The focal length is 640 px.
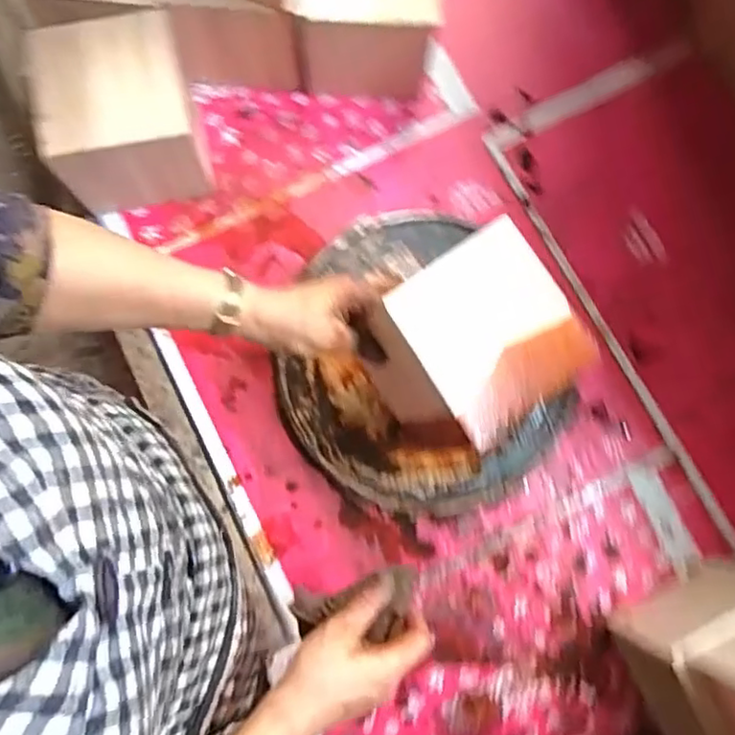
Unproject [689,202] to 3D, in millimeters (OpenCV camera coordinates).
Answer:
(335, -172, 668)

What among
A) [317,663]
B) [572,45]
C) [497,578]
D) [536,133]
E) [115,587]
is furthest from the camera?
[572,45]

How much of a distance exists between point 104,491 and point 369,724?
427 millimetres

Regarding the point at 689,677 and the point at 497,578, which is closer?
the point at 689,677

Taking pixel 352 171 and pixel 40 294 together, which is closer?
pixel 40 294

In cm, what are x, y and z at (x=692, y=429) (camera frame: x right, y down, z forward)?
(32.6, 6.2, 65.7)

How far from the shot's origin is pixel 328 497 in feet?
2.075

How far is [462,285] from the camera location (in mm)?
468

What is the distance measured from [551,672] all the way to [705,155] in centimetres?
53.7

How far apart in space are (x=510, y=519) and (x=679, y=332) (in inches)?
10.18

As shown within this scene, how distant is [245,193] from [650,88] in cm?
44.8

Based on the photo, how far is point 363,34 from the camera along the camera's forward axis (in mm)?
570

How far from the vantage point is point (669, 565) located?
0.632m

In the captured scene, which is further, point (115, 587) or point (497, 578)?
point (497, 578)

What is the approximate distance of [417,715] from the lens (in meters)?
0.603

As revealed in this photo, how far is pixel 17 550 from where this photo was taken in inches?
8.54

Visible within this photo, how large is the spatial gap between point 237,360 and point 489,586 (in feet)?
1.072

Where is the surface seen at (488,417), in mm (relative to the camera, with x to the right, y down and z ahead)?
(86, 35, 466)

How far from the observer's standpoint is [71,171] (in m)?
0.570

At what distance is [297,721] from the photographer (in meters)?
0.433

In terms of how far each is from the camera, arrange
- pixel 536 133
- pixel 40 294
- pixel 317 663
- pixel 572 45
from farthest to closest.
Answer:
pixel 572 45
pixel 536 133
pixel 317 663
pixel 40 294

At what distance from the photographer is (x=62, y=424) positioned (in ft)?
0.879

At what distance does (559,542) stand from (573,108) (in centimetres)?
46.4
